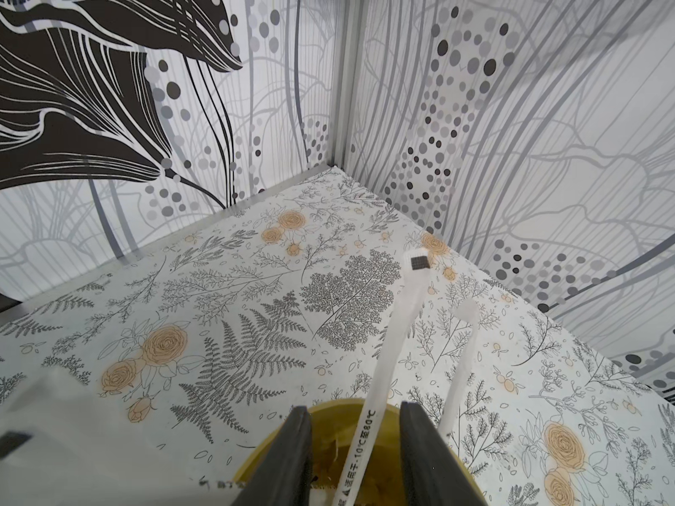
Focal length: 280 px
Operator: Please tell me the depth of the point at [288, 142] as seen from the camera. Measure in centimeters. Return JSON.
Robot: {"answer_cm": 47.6}
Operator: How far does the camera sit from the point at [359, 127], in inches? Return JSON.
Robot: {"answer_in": 20.2}
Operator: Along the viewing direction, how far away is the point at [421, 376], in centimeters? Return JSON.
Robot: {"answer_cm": 30.0}
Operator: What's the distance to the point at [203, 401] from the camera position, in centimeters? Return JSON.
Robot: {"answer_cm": 26.6}
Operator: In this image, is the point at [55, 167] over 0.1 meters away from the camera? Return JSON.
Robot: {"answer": true}
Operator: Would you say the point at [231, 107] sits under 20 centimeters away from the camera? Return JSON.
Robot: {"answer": false}
